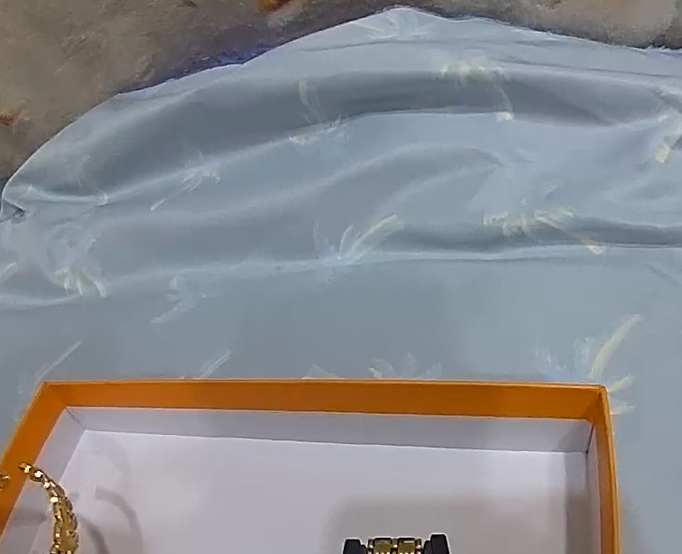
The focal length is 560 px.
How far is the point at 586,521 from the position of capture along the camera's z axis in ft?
0.436

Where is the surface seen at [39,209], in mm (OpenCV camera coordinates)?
(-220, -61, 370)

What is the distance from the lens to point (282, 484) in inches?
6.78

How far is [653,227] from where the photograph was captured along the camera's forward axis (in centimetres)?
20.9

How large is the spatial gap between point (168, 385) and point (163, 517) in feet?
0.150

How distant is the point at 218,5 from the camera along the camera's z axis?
33.7cm

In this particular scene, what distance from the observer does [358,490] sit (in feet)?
0.536

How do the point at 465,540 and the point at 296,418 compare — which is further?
the point at 296,418

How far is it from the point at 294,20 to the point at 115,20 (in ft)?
0.419

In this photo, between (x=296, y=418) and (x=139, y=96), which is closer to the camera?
(x=296, y=418)

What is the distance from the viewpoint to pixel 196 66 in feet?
1.224

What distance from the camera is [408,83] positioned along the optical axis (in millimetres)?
263

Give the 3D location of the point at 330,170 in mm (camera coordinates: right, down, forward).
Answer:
(-6, -54, 277)

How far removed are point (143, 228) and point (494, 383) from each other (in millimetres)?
240

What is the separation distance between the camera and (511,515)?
14.4 cm

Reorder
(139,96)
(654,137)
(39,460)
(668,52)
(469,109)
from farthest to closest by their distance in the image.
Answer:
(139,96) → (668,52) → (469,109) → (654,137) → (39,460)

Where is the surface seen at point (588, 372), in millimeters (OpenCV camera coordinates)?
(86, 30, 178)

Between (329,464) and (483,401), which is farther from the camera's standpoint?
(329,464)

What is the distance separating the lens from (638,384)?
0.553ft

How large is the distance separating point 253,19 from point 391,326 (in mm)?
244

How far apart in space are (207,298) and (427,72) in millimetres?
153

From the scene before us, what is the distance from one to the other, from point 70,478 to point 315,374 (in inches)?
4.33

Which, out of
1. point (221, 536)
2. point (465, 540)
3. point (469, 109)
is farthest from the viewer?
point (469, 109)
